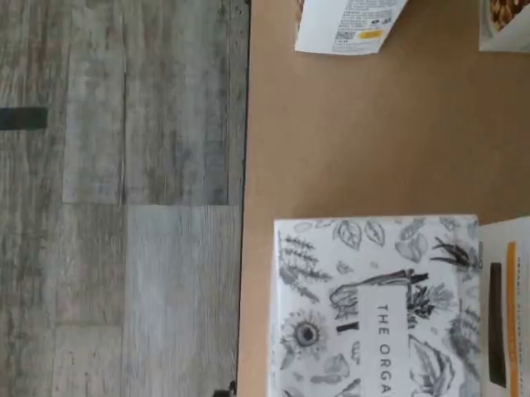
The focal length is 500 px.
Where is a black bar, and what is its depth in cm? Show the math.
Position in the image: (28, 119)
Opposite edges: (23, 107), (23, 129)
Apparent size = 129 − 107 = 22 px
True size ≈ 1.8 cm
Depth = focal length × true size ÷ apparent size = 500 × 1.8 ÷ 22 = 40.9 cm
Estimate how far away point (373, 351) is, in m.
0.148
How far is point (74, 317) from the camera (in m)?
0.401
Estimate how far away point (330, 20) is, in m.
0.294
